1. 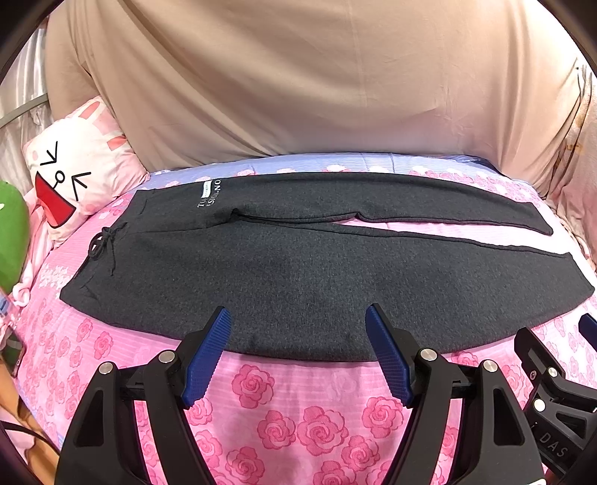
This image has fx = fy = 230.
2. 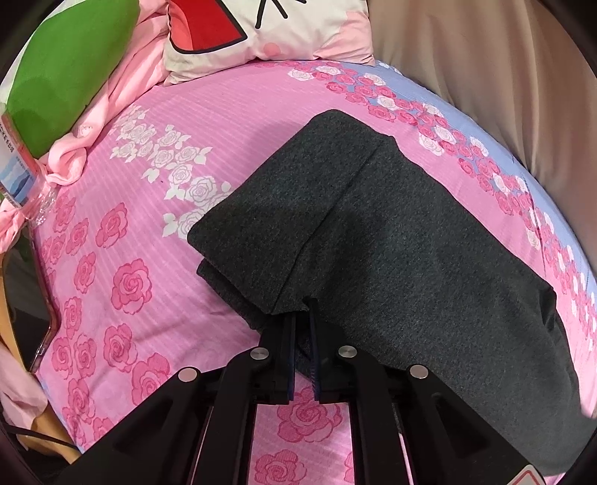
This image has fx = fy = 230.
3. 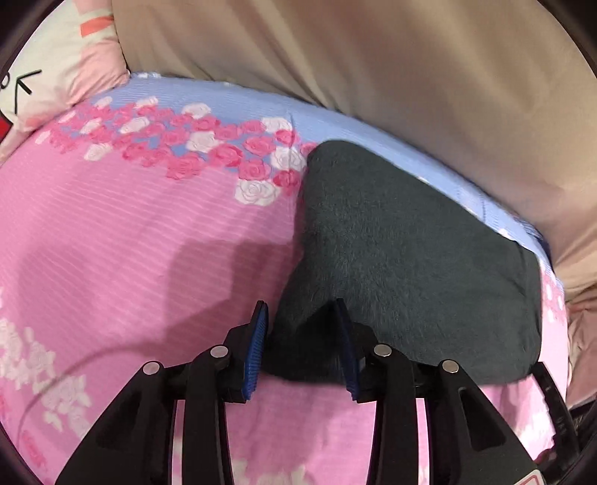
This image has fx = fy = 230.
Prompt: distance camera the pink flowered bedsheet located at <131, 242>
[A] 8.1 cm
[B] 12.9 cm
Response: B

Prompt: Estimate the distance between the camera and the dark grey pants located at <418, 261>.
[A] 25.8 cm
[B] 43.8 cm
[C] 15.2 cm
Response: C

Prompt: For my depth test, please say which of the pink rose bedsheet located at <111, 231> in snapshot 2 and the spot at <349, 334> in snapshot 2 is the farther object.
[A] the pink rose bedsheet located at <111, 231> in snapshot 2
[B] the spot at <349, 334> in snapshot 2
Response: A

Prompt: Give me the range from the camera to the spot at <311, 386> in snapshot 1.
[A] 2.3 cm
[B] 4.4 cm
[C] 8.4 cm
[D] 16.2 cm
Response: D

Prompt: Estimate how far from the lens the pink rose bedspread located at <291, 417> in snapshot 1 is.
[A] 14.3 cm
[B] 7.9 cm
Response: A

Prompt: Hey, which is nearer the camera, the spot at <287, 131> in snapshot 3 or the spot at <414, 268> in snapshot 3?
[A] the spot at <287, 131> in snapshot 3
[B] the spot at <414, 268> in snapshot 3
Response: B

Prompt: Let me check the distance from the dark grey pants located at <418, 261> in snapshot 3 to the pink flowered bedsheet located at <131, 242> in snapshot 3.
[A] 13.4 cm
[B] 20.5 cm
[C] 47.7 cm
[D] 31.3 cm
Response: B

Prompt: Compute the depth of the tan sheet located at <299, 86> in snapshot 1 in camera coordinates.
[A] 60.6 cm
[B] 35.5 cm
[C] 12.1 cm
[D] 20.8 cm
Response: B

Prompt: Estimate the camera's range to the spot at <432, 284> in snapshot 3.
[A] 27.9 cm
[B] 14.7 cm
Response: B

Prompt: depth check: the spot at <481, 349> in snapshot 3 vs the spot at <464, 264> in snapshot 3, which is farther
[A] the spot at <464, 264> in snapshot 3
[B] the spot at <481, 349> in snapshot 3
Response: A

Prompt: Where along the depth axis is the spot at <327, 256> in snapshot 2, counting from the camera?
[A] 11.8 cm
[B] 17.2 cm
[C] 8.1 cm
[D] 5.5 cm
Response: A

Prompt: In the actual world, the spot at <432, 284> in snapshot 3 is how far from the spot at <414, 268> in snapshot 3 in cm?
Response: 2.0 cm.

